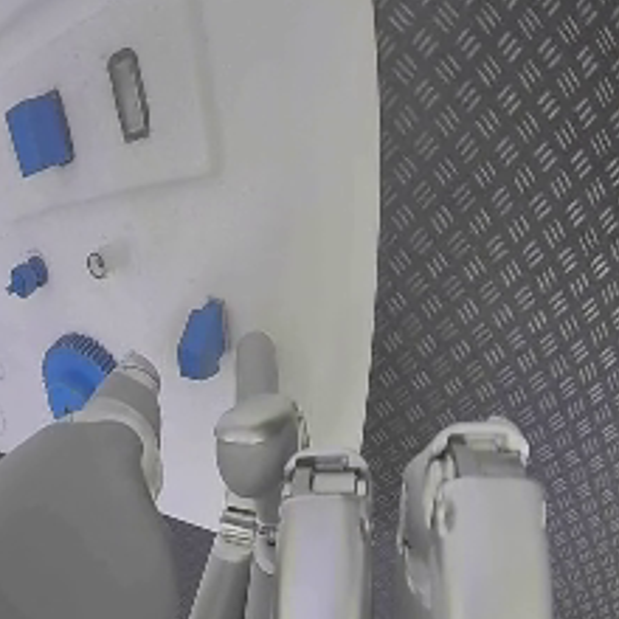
Please tell me whether the gear @ <74, 367> or the small peg @ <203, 341> is farther from the camera.
The gear.

Estimate the distance from the camera to the spot at pixel <490, 395>.
5.4 inches.

Give the depth of the spot at pixel <119, 279> relative to the camera.
5.9 inches.

depth from camera for the spot at pixel <431, 122>
4.5 inches.

So how far away from us is the spot at pixel <237, 175> in this picture?
4.8 inches.

Which one is farther, camera-wise: the spot at pixel <63, 147> or the spot at pixel <80, 251>?
The spot at pixel <80, 251>.

Checking: how far is the spot at pixel <308, 192> from my camera right now?
4.8 inches.

How far does the small peg @ <203, 341> sit from the gear @ <74, 367>?
3.3 inches.

